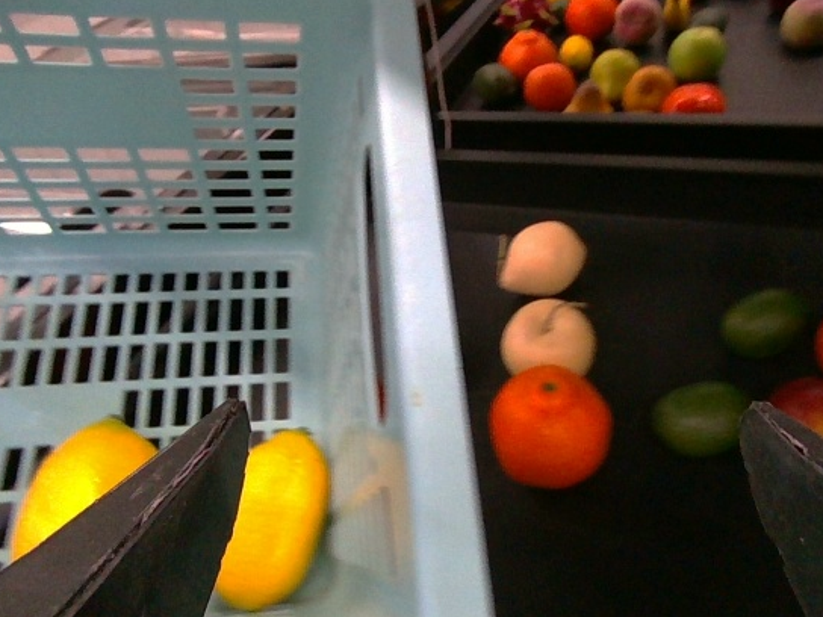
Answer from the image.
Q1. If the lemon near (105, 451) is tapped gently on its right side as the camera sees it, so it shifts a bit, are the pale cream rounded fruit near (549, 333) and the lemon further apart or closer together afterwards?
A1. further apart

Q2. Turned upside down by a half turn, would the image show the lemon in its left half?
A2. no

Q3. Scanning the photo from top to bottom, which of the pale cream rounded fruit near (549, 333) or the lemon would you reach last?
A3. the lemon

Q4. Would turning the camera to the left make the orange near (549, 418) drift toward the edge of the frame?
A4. yes

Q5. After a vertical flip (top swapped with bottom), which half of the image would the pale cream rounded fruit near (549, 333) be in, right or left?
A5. right

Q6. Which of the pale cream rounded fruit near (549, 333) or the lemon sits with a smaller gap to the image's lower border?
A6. the lemon

